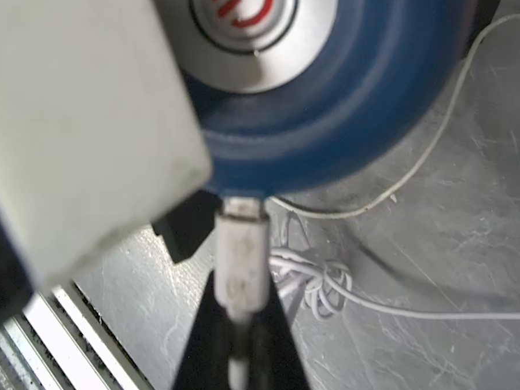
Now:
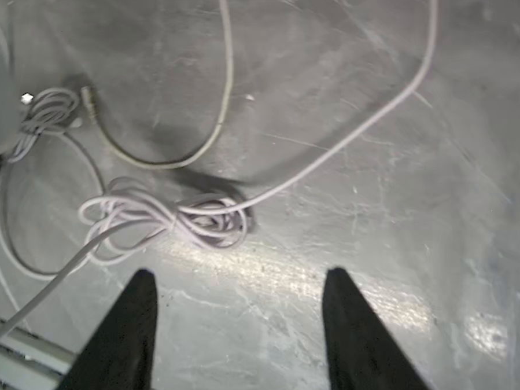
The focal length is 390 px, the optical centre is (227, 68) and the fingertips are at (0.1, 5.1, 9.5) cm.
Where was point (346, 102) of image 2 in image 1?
[485, 269]
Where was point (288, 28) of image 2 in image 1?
[464, 164]
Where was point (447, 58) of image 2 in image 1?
out of view
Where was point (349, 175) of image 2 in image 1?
[454, 333]
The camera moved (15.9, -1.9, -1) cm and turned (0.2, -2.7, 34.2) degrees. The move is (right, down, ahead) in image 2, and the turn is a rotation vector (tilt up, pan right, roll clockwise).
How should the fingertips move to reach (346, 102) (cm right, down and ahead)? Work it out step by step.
In image 1: (485, 269)
Lens distortion: small
Corrected for the turn = (485, 269) rotated by (-0.2, 2.7, -34.2) degrees = (584, 86)
Parallax in x = 584 - 346 = 238 px
Pixels from centre = 584 - 227 = 357 px
Depth = (focal length * move right - pixels from centre * move ahead) / parallax = (390 * 15.9 - 357 * (-1)) / 238 = (6201 - (-357)) / 238 = 6558 / 238 = 27.6 cm
Right of the camera = (x - centre x) * depth / focal length = (346 - 227) * 27.6 / 390 = 8.4 cm
Down from the camera = (y - centre y) * depth / focal length = (102 - 68) * 27.6 / 390 = 2.4 cm
From the fingertips = (right, down, depth) - fingertips = (8.4, 2.4, 27.6) - (0.1, 5.1, 9.5) = (8.3, -2.7, 18.1) cm
Would the fingertips close on that exact spot? no
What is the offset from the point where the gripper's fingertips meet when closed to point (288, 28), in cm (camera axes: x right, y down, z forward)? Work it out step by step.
In image 1: (464, 164)
Lens distortion: small
Corrected for the turn = (464, 164) rotated by (-0.2, 2.7, -34.2) degrees = (503, 8)
Parallax in x = 503 - 288 = 215 px
Pixels from centre = 503 - 227 = 276 px
Depth = (focal length * move right - pixels from centre * move ahead) / parallax = (390 * 15.9 - 276 * (-1)) / 215 = (6201 - (-276)) / 215 = 6477 / 215 = 30.1 cm
Right of the camera ~ 4.7 cm
Down from the camera ~ -2.9 cm
From the fingertips = (right, down, depth) - fingertips = (4.7, -2.9, 30.1) - (0.1, 5.1, 9.5) = (4.6, -8.0, 20.6) cm
Would the fingertips close on that exact spot? no
